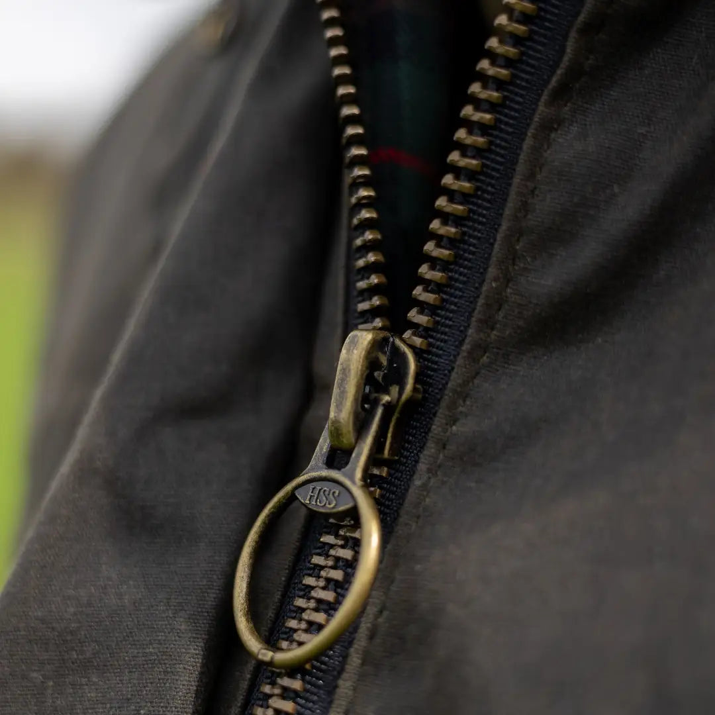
**Camera-to-engraved logo plate range, in inches?**
6.0 inches

**Does pixel (x=215, y=232) appear closer to the camera than the zipper slider in this picture? Yes or no?**
no

**Looking at this photo, what's the depth of pixel (x=431, y=456), in inches?**
6.0 inches

**How far into the scene is pixel (x=152, y=471), counting from the camera, in inches?**
6.7 inches

**distance from camera to pixel (x=145, y=612), in inches?**
6.4 inches

**Tell me how far it is between pixel (x=145, y=612) and the engraved logo plate at (x=325, y=497). In inches, please.**
1.2 inches

**Work out how far the zipper slider at (x=336, y=484) is from pixel (x=215, y=232). In inches, please.**
2.1 inches

